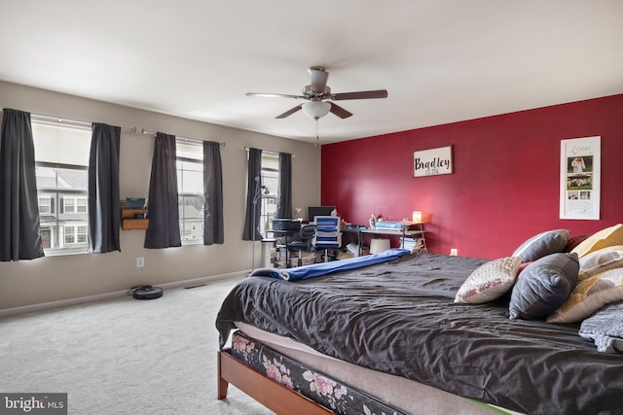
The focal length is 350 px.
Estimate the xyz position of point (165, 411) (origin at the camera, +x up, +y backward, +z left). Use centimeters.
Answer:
(-114, -193, 81)

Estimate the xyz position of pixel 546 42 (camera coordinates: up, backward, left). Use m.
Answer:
(1.27, -2.66, -1.80)

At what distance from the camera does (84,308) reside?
3.80 m

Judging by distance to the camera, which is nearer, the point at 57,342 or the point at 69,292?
the point at 57,342

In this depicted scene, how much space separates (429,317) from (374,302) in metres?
0.29

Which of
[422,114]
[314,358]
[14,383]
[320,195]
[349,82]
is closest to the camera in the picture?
[314,358]

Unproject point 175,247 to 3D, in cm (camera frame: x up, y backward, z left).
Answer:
(-55, -480, 188)

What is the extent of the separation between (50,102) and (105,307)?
2.36m

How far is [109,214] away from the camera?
416cm

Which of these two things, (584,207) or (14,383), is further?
(584,207)

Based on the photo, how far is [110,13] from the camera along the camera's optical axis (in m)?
2.32

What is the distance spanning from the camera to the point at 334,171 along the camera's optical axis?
6.77 m

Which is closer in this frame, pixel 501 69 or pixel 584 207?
pixel 501 69

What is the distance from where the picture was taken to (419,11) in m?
2.27

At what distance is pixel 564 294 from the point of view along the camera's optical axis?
1308 mm

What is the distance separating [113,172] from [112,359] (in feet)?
7.93

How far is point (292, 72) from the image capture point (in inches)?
130

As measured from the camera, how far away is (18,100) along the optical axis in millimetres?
3643

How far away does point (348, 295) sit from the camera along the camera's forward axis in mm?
1761

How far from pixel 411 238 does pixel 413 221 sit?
0.28 m

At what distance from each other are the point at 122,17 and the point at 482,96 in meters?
3.62

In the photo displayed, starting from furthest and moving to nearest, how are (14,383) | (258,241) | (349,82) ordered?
(258,241) > (349,82) > (14,383)

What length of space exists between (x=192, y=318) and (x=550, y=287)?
10.3 feet
